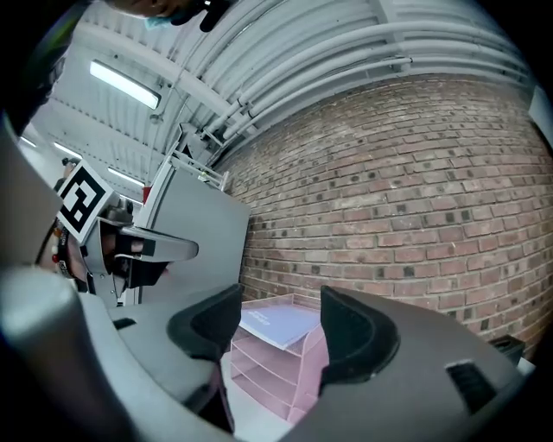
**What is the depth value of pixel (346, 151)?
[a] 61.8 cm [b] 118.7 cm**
a

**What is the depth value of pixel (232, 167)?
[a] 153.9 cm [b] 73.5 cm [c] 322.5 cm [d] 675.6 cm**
a

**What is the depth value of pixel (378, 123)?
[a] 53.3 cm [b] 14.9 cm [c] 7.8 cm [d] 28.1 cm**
a

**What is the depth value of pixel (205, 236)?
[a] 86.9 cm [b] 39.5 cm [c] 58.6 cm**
c

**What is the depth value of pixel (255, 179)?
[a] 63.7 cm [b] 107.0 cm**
b

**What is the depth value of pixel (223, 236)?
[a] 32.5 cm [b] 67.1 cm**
b

